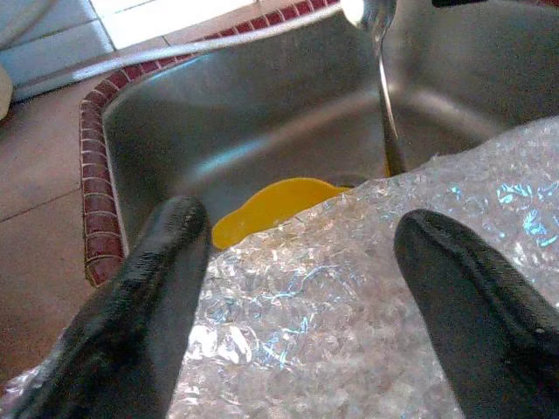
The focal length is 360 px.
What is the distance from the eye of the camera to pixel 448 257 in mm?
76

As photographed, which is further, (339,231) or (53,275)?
(53,275)

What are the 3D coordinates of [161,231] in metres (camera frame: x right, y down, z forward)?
(-0.027, 0.005, 0.079)

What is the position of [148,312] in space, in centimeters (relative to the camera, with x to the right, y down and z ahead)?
(-2.3, 1.8, 6.1)

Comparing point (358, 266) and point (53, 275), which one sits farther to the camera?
point (53, 275)

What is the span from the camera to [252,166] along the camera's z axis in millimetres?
448

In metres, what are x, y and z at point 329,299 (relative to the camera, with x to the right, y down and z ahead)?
(0.015, 0.028, 0.110)

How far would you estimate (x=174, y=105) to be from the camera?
39.7 cm

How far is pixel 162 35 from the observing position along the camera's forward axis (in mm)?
431

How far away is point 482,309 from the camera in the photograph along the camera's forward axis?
0.066 meters

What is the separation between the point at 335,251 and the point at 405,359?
3.9cm

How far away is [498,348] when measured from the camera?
2.47 inches

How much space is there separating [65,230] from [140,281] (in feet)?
0.576

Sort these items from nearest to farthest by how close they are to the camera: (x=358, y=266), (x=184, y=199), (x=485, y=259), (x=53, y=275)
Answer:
(x=485, y=259) → (x=184, y=199) → (x=358, y=266) → (x=53, y=275)

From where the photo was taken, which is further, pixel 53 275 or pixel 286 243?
pixel 53 275

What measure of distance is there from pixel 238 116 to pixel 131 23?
16.2cm

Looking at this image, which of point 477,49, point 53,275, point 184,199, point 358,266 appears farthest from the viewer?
point 477,49

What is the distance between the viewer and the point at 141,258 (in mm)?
69

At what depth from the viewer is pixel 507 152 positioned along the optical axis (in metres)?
0.138

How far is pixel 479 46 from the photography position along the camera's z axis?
1.256 feet

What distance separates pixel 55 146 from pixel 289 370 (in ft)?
0.894

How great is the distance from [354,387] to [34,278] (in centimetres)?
17.3

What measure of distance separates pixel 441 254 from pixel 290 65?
1.289 ft
